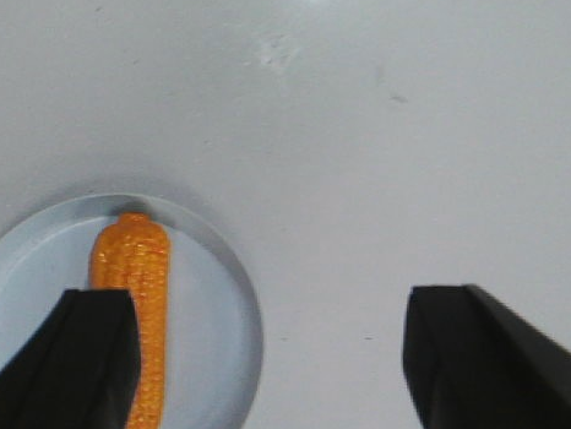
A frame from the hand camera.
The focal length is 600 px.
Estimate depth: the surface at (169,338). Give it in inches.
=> 15.1 in
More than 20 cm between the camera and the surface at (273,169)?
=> yes
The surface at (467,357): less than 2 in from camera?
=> no
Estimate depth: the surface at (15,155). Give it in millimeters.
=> 379 mm
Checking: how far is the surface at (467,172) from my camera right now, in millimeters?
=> 423 mm
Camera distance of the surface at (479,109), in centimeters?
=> 42.9 cm
